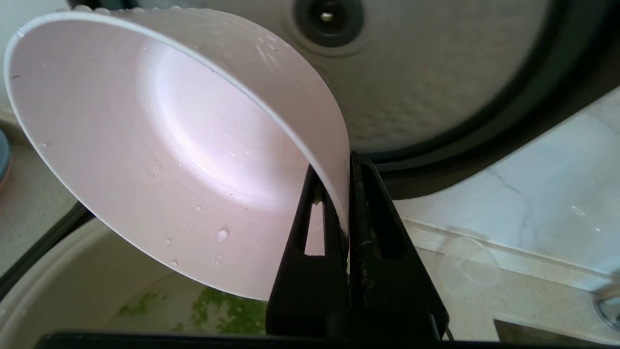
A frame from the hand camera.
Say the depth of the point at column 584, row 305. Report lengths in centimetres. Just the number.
57.5

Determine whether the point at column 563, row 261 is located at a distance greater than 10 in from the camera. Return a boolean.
True

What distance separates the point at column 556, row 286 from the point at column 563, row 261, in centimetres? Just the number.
6.7

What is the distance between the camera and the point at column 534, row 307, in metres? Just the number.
0.539

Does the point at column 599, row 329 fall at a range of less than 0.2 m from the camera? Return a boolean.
False

